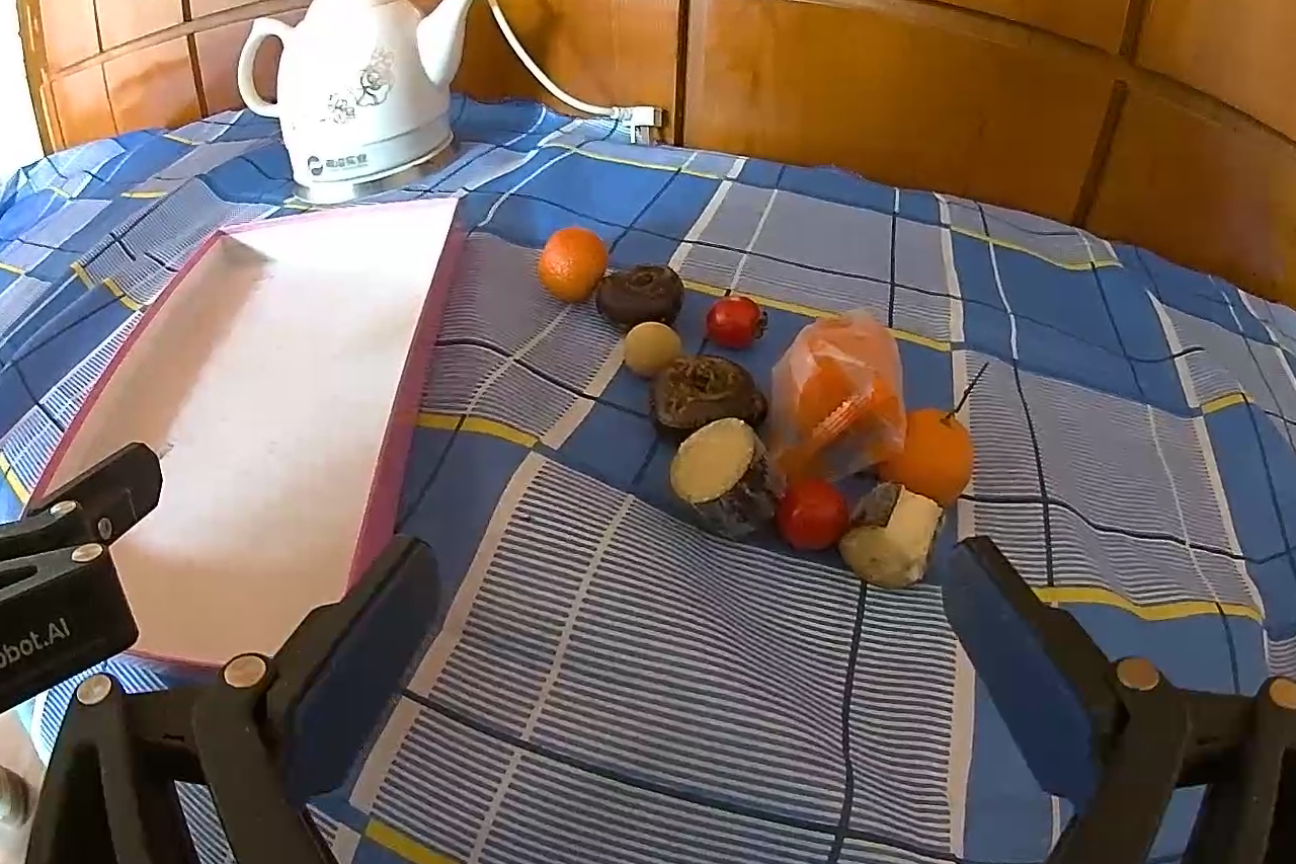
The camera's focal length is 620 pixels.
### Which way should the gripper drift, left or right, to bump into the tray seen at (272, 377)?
left

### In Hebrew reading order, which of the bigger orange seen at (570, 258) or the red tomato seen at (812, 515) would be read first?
the red tomato

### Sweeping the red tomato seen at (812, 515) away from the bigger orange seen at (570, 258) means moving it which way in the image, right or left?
right

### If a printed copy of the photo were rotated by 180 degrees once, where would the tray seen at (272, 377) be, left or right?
right

